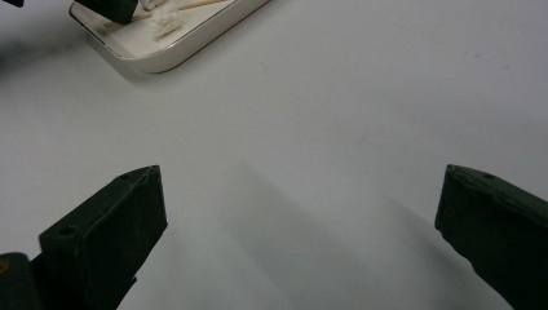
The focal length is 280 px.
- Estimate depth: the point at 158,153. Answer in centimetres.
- 15.3 centimetres, roughly.
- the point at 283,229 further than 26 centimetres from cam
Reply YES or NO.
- NO
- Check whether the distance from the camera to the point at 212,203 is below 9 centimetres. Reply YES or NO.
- NO
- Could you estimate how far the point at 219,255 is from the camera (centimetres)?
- Roughly 11.5 centimetres.
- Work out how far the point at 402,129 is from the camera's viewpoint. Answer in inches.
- Estimated at 5.2 inches.
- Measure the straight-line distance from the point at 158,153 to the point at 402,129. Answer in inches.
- I get 4.9 inches.
